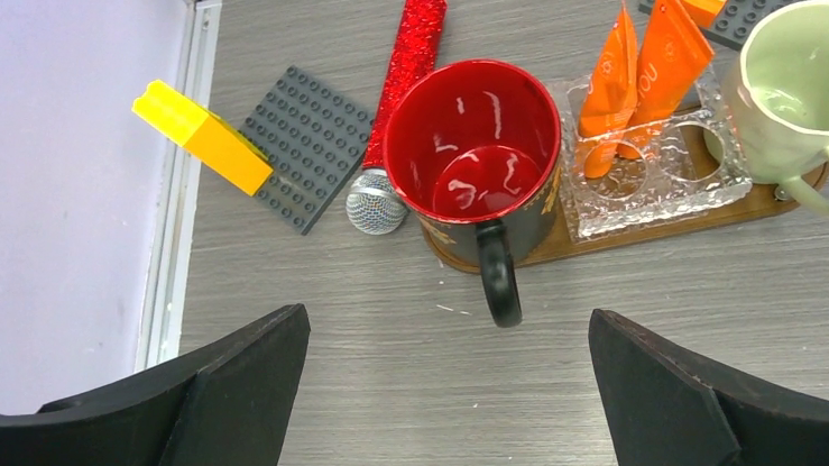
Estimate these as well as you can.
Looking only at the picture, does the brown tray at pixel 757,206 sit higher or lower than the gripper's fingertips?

Higher

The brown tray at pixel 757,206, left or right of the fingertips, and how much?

Right by 22 centimeters

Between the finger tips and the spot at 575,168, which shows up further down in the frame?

The finger tips

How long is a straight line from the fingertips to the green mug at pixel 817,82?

34 centimeters

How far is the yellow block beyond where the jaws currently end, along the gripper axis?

23 centimeters

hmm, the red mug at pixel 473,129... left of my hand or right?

Right

